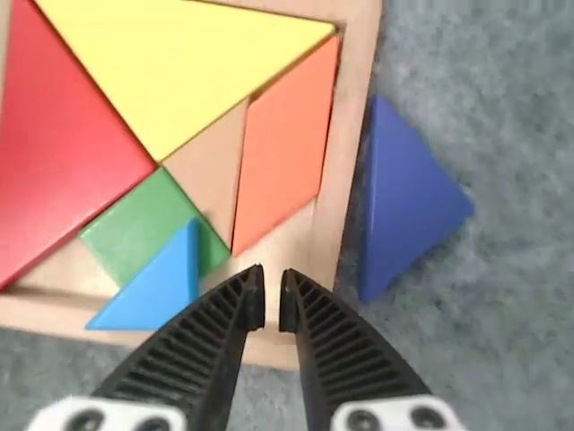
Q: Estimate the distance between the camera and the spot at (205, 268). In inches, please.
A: Looks like 5.3 inches.
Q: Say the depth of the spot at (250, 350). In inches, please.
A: Roughly 5.5 inches.
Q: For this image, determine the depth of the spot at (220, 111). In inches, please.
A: The spot at (220, 111) sits about 5.1 inches away.
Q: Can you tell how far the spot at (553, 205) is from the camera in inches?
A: 5.6 inches or so.
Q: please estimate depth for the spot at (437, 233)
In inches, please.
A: The spot at (437, 233) sits about 5.3 inches away.
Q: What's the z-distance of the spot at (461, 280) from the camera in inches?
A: Its depth is about 5.7 inches.
